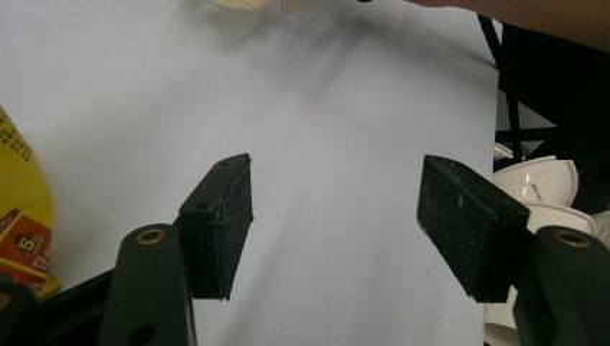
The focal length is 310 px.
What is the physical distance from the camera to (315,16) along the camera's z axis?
0.315m

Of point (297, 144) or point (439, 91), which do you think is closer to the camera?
point (297, 144)

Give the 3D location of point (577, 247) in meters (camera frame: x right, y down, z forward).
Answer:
(0.056, 0.015, 0.064)

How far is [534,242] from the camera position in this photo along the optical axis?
0.067 m

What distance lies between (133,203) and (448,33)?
38.2cm

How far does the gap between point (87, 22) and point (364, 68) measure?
0.228m

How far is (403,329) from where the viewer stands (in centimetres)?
18.7

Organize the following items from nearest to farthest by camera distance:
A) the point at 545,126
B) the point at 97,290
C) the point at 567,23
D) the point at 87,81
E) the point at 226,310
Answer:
the point at 97,290 < the point at 226,310 < the point at 87,81 < the point at 567,23 < the point at 545,126

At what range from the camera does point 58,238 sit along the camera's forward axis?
0.513 ft

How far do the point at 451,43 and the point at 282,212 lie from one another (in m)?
0.305

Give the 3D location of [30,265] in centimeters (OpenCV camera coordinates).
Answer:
(-11.3, 3.8, 12.8)

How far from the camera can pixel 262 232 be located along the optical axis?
0.190 metres

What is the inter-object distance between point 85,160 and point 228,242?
150 millimetres

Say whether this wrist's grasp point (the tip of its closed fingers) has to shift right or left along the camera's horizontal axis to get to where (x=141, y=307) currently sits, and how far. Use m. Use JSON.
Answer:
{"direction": "left", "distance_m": 0.036}

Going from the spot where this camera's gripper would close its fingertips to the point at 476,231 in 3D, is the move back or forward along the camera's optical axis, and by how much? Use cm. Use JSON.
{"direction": "back", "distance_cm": 3.8}

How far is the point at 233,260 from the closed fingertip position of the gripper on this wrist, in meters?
0.046

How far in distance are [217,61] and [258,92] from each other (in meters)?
0.042

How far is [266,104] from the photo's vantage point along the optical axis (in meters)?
0.240

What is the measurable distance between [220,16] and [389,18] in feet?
0.629

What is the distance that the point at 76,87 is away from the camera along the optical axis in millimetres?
200

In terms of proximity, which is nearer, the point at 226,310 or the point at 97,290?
the point at 97,290

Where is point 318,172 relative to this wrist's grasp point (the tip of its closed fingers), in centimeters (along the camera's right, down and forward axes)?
(0.0, -0.3, 11.3)

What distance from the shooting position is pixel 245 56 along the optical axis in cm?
25.8

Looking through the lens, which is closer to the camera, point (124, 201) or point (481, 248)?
point (481, 248)

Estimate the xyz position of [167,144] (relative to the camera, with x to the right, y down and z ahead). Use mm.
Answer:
(-88, -18, 199)

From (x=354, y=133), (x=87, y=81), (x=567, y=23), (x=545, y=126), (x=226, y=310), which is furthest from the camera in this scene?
(x=545, y=126)

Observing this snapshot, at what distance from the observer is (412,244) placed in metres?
0.219
